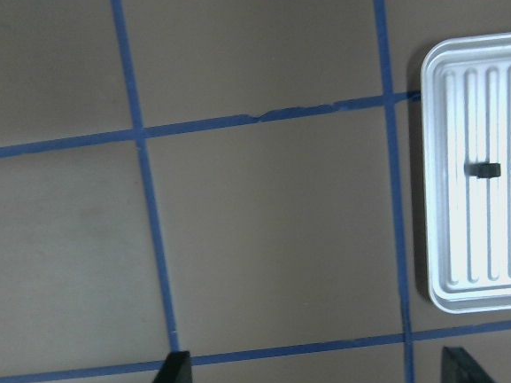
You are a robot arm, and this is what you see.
If one sentence says the small black block at (483, 168) is not left of centre and another says the small black block at (483, 168) is not right of centre, which sentence is correct, the first or the second? the first
To come at the small black block at (483, 168) from its side facing away from the gripper, should you approach it from its left or right, in the camera's view? right
Does the left half of the photo contain less or more of the tray at (458, 255) than the right half? less
